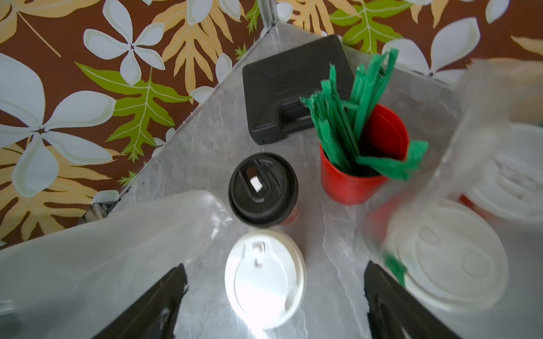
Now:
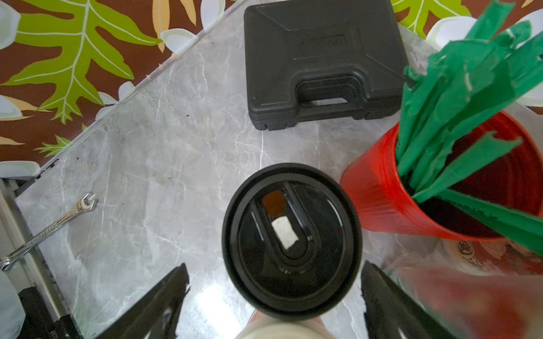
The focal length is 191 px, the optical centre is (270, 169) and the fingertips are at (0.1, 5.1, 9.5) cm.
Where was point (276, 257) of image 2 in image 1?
[252, 195]
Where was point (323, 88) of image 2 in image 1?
[299, 109]
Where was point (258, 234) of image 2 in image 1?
[243, 186]
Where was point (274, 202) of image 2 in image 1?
[251, 171]
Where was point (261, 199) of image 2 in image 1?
[245, 171]
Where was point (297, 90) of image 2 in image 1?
[279, 113]
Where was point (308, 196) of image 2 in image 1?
[267, 166]
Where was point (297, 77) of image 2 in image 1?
[279, 105]
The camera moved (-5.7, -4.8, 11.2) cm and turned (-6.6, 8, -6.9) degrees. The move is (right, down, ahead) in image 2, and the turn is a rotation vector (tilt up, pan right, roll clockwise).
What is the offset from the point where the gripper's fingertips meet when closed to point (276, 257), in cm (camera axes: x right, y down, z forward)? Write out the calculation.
In image 1: (252, 195)
Lens distortion: small
Corrected for the turn = (252, 195) rotated by (6.6, -8, 6.9) degrees = (223, 169)
Disparity in y = 169 − 257 = -88 px
Pixels from centre = 169 − 169 = 0 px
Depth = (focal length × move down − pixels from centre × move ahead) / disparity = (191 × (-4.8) − 0 × 11.2) / (-88) = (-916.8 − 0) / (-88) = -916.8 / (-88) = 10.4 cm
Right of the camera ≈ 0.4 cm
Down from the camera ≈ 4.5 cm
From the fingertips = (right, down, depth) − fingertips = (0.4, 4.5, 10.4) − (0.1, 5.1, 9.5) = (0.3, -0.6, 0.9) cm
Between the fingers? maybe
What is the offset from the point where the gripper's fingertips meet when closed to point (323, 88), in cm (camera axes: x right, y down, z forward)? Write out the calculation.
In image 1: (299, 109)
Lens distortion: small
Corrected for the turn = (299, 109) rotated by (6.6, -8, 6.9) degrees = (281, 87)
Disparity in x = 281 − 323 = -42 px
Pixels from centre = 281 − 270 = 11 px
Depth = (focal length × move right − pixels from centre × move ahead) / disparity = (191 × (-5.7) − 11 × 11.2) / (-42) = (-1088.7 − 123.2) / (-42) = -1211.9 / (-42) = 28.9 cm
Right of the camera ≈ 8.0 cm
Down from the camera ≈ -11.3 cm
From the fingertips = (right, down, depth) − fingertips = (8.0, -11.3, 28.9) − (0.1, 5.1, 9.5) = (7.9, -16.4, 19.4) cm
Between the fingers? no
